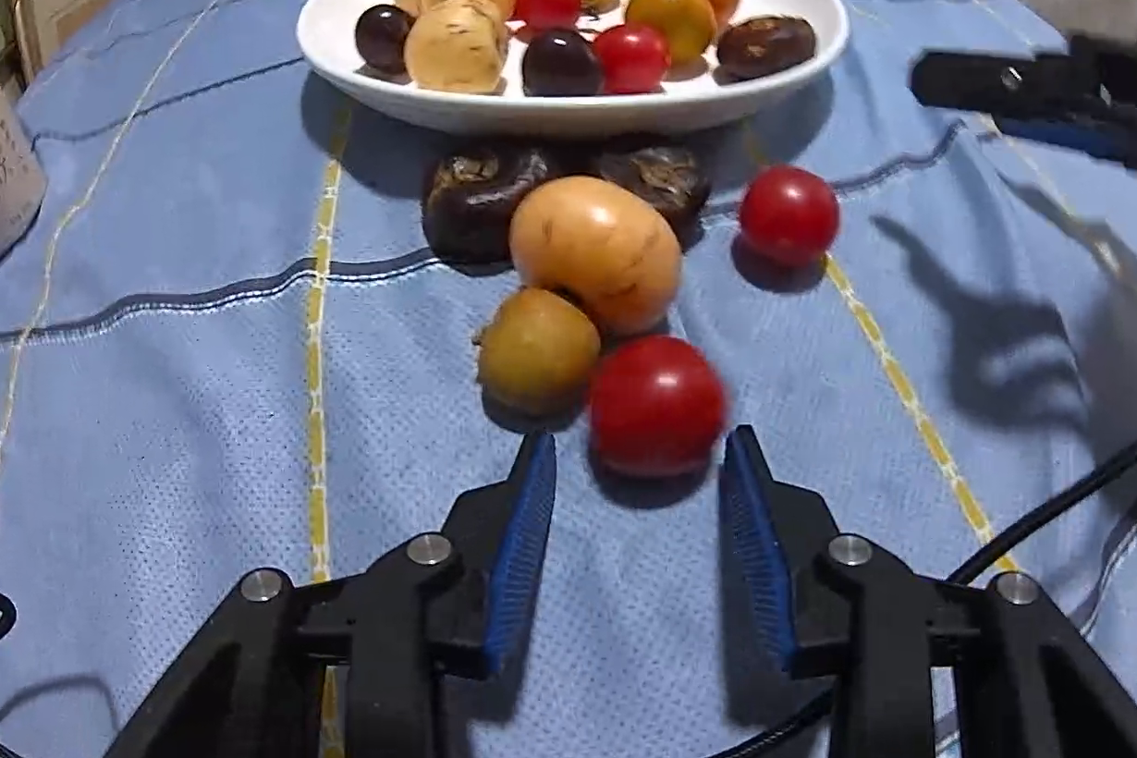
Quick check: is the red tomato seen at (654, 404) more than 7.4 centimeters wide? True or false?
False.
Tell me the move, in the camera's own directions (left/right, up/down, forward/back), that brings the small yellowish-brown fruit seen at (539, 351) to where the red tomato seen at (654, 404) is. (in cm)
Right: 2.5 centimeters; down: 1.0 centimeters; back: 0.9 centimeters.
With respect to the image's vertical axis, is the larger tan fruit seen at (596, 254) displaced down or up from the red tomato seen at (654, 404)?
Up.
